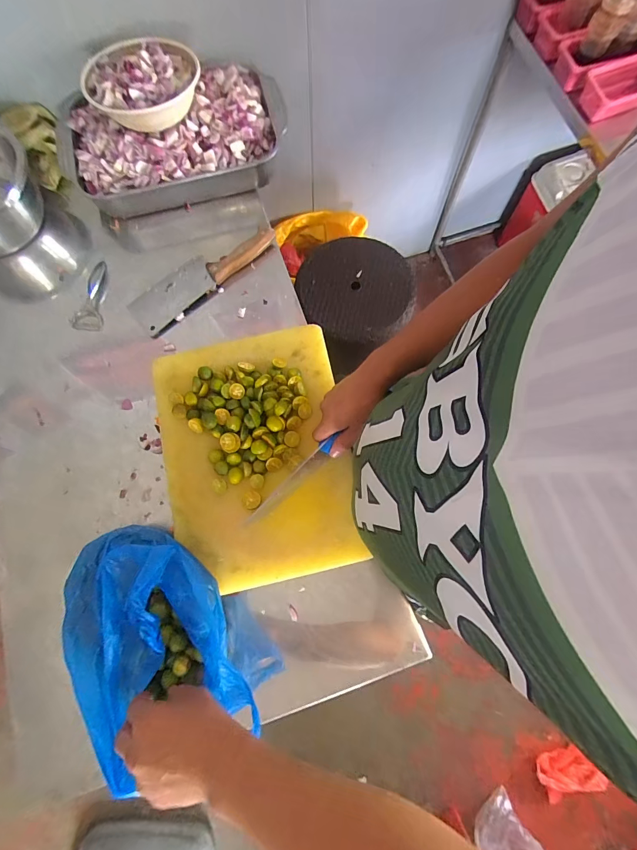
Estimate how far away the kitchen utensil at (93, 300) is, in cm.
68.9
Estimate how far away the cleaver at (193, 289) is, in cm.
69.2
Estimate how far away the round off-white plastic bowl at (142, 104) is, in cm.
66.5
